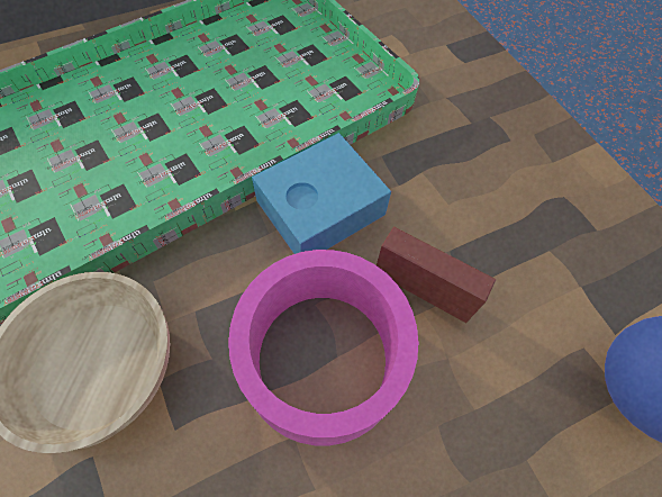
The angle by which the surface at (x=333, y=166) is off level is 0°.
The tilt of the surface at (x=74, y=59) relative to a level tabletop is 90°.
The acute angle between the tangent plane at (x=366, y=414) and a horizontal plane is 0°.
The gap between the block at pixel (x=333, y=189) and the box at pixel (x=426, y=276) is 25 mm.
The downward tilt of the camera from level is 63°.
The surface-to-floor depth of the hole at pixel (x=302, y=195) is 4 mm.
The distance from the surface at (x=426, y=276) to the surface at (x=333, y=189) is 83 mm.
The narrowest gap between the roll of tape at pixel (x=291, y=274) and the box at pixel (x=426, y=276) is 17 mm.
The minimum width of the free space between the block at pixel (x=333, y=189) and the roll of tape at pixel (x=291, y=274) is 15 mm.
